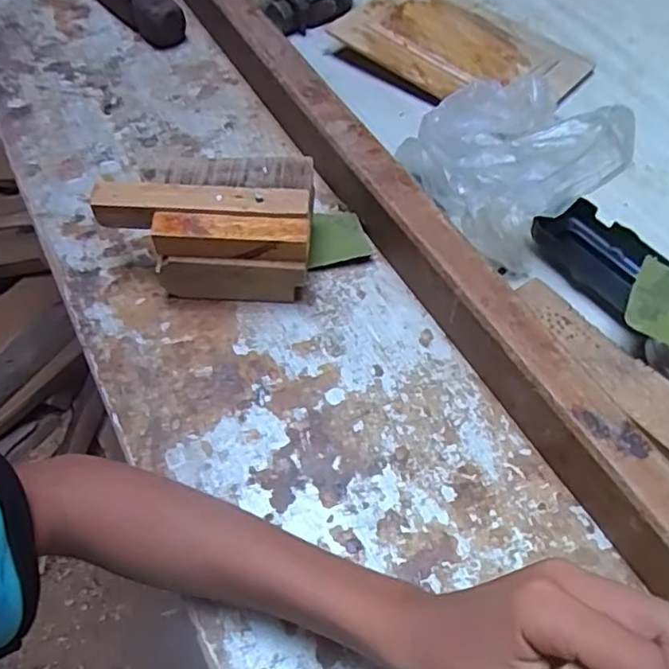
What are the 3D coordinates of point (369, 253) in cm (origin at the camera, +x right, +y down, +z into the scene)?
(2.7, -6.0, 47.7)

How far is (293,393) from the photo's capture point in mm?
403

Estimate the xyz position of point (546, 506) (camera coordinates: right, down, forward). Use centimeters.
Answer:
(12.9, 10.5, 35.7)

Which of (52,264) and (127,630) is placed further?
(127,630)

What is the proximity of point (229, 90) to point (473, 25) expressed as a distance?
251 millimetres

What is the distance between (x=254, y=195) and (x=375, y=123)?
0.740ft

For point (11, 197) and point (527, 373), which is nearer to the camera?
point (527, 373)

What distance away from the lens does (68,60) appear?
649mm

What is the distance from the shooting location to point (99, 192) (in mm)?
428

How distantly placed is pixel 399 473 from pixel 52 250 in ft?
1.052

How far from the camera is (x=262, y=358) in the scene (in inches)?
16.56

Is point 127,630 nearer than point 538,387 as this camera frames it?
No

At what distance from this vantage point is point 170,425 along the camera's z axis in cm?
38.8

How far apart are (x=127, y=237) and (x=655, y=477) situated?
406 mm

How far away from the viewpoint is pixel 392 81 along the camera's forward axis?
611 mm

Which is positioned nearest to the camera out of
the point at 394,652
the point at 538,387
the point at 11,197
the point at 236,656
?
the point at 394,652

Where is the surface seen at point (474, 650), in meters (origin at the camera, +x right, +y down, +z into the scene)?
(0.054, 0.121, 0.217)

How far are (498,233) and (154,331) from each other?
0.859 feet

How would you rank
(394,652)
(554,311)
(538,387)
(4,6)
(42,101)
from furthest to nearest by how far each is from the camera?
(4,6) → (42,101) → (554,311) → (538,387) → (394,652)

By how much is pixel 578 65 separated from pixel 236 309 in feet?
1.396

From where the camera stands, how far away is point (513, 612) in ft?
0.696

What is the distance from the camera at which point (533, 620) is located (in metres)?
0.207

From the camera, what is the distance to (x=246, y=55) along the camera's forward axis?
602 mm
